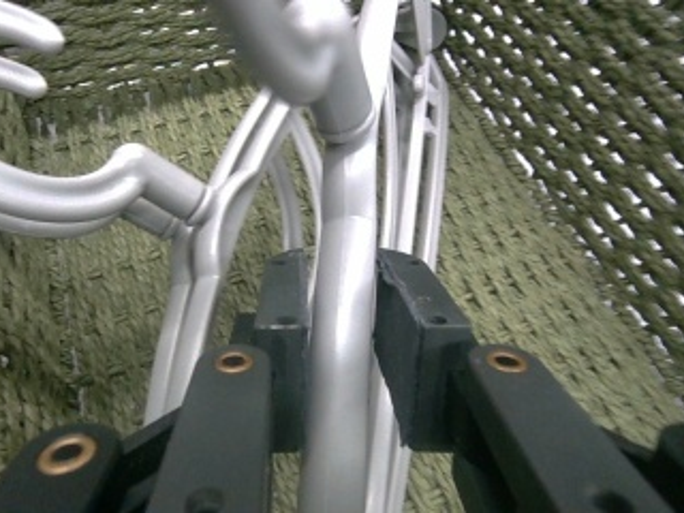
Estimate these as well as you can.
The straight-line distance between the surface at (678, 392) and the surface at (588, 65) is fifteen centimetres.
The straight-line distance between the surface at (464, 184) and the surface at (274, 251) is eleven centimetres.
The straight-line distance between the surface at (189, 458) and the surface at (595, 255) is twenty-three centimetres.
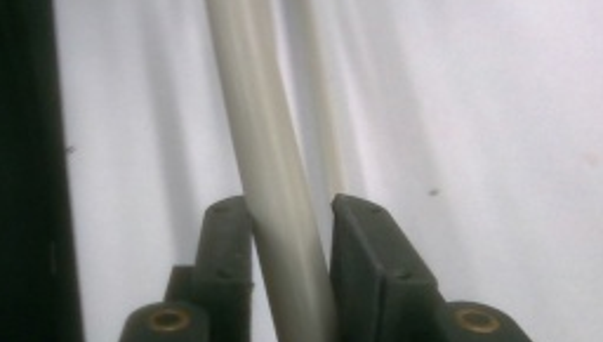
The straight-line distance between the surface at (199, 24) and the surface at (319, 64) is six centimetres.
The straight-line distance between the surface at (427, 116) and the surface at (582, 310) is nine centimetres.
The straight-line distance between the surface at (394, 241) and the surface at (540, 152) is fourteen centimetres.
